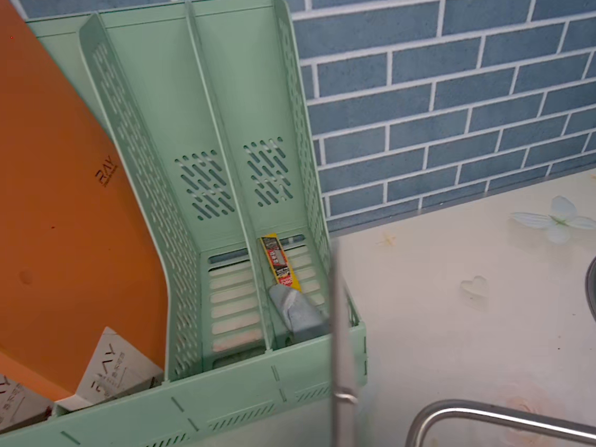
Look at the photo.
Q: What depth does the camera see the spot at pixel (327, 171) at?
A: About 48.7cm.
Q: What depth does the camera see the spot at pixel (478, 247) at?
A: About 45.3cm.
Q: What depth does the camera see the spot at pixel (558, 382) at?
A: About 30.0cm.
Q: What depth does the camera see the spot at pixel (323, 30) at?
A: About 39.7cm.
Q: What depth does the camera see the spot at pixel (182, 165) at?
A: About 44.7cm.
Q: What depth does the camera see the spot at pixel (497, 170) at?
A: About 53.6cm.
